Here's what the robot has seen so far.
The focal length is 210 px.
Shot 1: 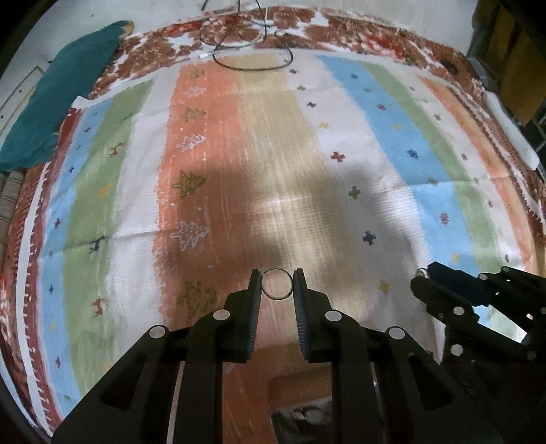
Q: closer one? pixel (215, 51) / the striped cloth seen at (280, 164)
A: The striped cloth seen at (280, 164) is closest.
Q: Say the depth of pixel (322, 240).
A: It's about 0.216 m away.
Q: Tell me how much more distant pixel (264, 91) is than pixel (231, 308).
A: It's 0.221 m deeper.
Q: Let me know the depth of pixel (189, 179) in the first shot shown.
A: Around 0.235 m.
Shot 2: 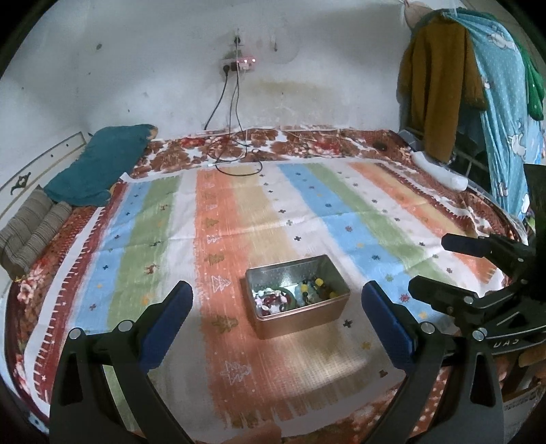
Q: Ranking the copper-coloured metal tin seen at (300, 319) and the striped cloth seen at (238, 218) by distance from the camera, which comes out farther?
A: The more distant is the striped cloth.
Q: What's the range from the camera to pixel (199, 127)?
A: Approximately 1.013 m.
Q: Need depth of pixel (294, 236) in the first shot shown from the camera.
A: Its depth is about 0.217 m.
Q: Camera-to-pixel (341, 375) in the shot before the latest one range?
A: Approximately 0.048 m.
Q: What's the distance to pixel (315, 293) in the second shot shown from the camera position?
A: The camera is 0.351 m from pixel (315, 293) in the second shot shown.
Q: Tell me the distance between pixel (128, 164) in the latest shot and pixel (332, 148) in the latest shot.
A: Approximately 1.006 m.
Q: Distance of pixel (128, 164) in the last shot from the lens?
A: It's about 0.719 m away.
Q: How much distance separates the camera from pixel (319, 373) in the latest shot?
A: That's 0.232 m.
